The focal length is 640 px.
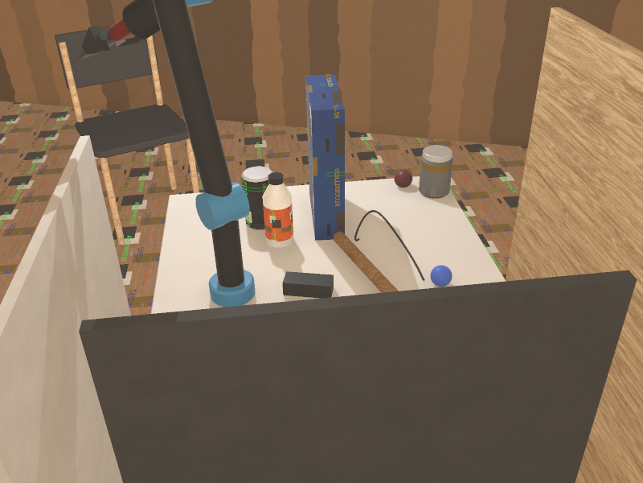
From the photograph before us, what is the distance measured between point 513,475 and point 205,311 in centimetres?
55.5

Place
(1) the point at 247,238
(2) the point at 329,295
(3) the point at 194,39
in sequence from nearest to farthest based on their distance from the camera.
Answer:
1. (3) the point at 194,39
2. (2) the point at 329,295
3. (1) the point at 247,238

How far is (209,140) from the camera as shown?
3.351 ft

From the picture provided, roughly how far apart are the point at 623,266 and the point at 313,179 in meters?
0.60

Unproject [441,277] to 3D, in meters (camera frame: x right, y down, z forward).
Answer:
(0.217, 0.065, 1.165)

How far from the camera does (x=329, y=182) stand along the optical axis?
1.26 meters

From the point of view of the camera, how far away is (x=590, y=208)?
4.260 ft

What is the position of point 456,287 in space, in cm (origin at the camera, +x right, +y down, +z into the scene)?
(16.6, 5.7, 79.1)

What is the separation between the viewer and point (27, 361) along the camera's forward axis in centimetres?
94.9

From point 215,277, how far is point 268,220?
17.9cm

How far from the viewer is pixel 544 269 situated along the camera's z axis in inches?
60.38

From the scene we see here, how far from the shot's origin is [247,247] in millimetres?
1314

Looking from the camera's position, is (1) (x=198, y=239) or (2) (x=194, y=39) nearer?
(2) (x=194, y=39)

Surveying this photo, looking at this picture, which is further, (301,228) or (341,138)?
(301,228)

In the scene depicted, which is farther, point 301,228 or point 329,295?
point 301,228

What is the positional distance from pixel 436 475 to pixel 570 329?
12.05 inches

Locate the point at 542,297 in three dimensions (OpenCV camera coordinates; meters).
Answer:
(0.273, 0.069, 0.795)

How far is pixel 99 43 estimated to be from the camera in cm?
119.4

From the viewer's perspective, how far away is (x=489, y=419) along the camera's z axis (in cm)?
90.5

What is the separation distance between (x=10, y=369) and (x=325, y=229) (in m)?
0.65

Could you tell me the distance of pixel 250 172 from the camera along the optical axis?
52.23 inches

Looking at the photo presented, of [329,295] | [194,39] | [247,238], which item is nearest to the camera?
[194,39]

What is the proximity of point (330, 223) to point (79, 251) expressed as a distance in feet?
1.64
